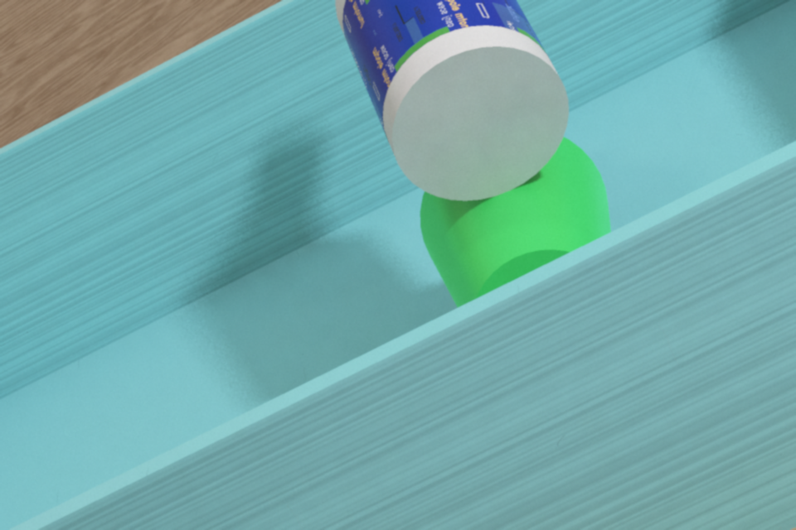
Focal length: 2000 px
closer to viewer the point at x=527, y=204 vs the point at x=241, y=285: the point at x=527, y=204
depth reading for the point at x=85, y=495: 25 in
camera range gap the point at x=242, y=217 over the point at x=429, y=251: 7 in
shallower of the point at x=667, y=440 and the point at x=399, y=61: the point at x=667, y=440
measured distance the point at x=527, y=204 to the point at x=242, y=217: 11 in
